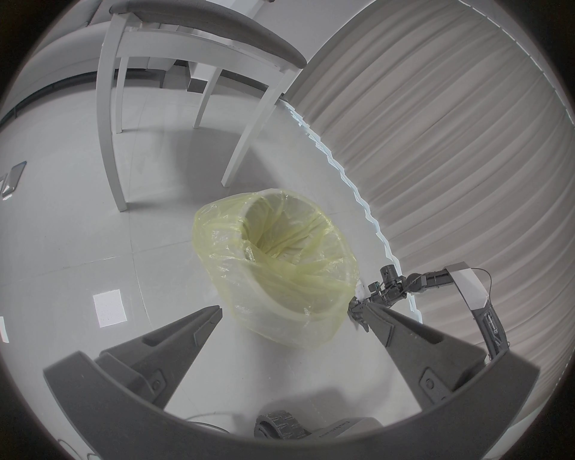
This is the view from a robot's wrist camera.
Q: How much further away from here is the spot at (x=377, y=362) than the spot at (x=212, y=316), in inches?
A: 18.2
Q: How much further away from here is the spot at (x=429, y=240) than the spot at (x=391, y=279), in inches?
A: 20.1
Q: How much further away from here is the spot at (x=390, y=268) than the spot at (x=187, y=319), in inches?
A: 16.2
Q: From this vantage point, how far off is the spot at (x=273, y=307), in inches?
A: 6.5
